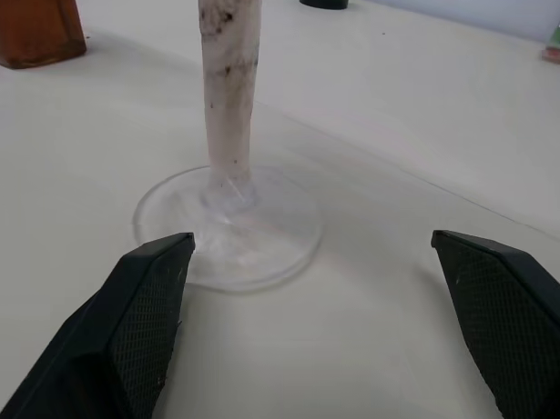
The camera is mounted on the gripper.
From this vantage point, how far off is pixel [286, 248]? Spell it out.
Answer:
twelve centimetres
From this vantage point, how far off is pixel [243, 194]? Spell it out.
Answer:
fourteen centimetres
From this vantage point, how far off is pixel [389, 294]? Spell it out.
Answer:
eleven centimetres
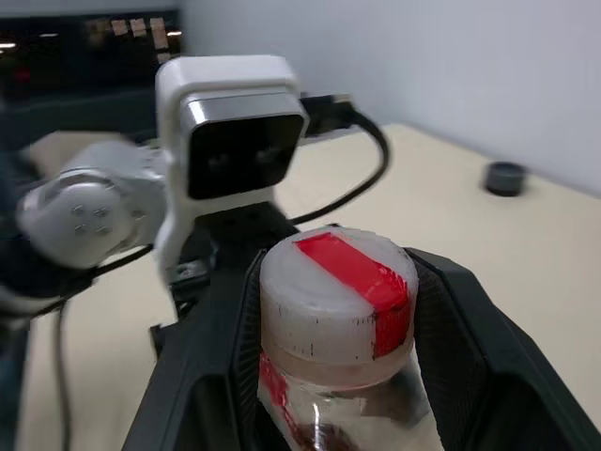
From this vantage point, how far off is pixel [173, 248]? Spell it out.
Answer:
sixteen centimetres
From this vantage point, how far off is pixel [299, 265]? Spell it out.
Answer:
nine centimetres
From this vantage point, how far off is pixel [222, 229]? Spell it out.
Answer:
fifteen centimetres
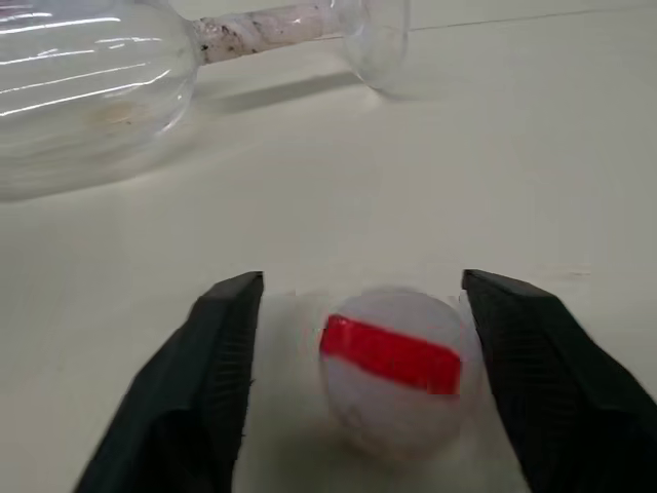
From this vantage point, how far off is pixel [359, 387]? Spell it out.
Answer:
eight centimetres
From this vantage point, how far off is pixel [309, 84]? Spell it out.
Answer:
twenty-one centimetres
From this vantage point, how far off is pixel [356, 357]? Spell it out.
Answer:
eight centimetres
